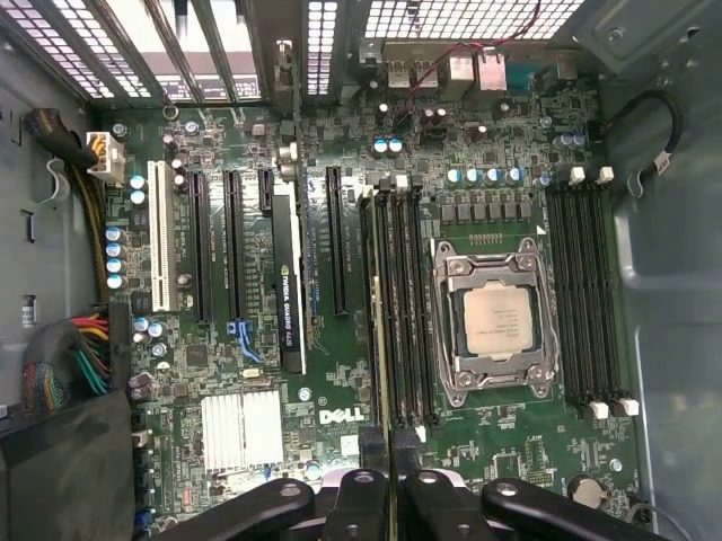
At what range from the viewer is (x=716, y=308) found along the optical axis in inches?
9.05

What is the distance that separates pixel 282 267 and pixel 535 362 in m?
0.173

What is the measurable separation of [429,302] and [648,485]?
0.602ft

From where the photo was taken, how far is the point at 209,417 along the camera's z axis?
0.250 meters

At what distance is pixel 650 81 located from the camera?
0.839ft

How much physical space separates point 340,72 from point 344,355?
0.534 feet

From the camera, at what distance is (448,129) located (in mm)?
290

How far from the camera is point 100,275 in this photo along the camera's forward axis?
254 millimetres

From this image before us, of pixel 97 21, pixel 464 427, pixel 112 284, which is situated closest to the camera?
pixel 97 21

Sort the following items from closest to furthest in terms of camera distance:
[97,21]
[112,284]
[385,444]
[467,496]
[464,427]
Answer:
[467,496]
[385,444]
[97,21]
[112,284]
[464,427]

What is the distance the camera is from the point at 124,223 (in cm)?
26.0

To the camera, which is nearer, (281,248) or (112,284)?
(281,248)

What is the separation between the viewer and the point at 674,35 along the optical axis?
21.9 cm

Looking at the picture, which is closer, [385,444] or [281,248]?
[385,444]

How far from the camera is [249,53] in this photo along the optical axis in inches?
8.78

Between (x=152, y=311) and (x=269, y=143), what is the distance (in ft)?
0.399

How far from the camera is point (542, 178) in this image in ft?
0.939

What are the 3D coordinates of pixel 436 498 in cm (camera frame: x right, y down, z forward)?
(1.8, 5.1, 10.3)

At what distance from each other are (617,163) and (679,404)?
6.05 inches

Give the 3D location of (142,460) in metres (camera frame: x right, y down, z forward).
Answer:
(-0.122, 0.104, 0.250)

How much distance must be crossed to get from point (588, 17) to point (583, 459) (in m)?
0.263

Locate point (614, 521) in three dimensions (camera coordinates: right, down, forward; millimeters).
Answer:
(55, 53, 95)
